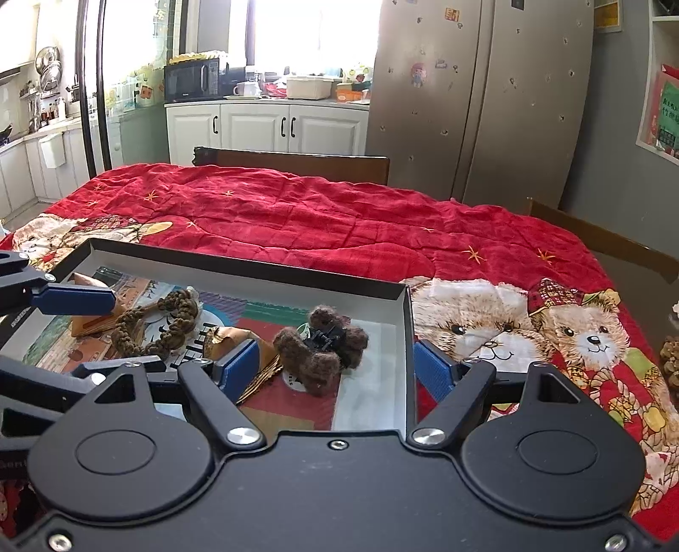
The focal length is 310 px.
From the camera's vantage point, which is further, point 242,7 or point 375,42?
point 242,7

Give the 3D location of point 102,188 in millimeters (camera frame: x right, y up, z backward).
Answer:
(-446, 149, -465)

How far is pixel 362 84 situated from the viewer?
1563 mm

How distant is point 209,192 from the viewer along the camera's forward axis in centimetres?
44.3

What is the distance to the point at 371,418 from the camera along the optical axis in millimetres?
176

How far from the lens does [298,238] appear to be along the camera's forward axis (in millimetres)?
355

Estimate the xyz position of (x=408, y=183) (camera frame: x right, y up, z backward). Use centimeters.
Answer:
(30.3, 35.7, -129.3)

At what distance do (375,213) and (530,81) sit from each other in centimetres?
110.0

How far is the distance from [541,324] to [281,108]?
169.2 cm

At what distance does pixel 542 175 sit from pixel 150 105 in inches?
93.07

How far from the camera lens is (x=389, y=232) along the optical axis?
38.6 centimetres

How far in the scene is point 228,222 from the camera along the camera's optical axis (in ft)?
1.243

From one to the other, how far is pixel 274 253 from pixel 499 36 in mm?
1243

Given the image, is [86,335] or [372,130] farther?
[372,130]

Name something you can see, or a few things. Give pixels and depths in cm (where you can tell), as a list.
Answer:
- quilt [340,221]: 38.8 cm
- tray [405,340]: 20.4 cm
- wrapped packet [238,340]

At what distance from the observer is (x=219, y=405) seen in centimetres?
6.6

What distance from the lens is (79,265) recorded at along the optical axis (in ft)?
0.804

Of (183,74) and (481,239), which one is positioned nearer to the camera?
(481,239)
